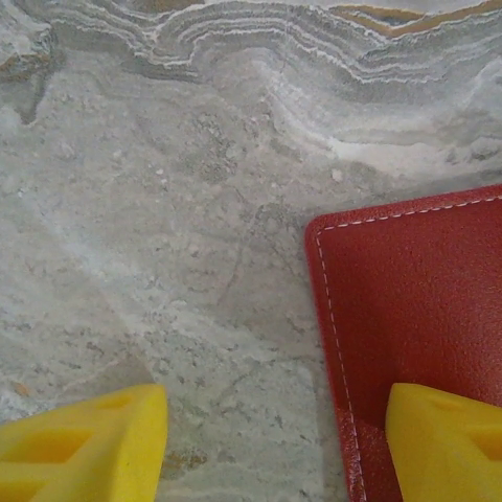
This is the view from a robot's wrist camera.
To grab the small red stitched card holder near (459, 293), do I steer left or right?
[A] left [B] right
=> B
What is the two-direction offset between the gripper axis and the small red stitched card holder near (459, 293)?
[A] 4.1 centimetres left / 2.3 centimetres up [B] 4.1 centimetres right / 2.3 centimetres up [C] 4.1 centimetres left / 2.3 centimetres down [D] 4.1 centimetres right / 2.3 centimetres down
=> B
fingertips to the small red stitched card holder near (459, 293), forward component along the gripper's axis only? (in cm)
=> 1.1 centimetres.
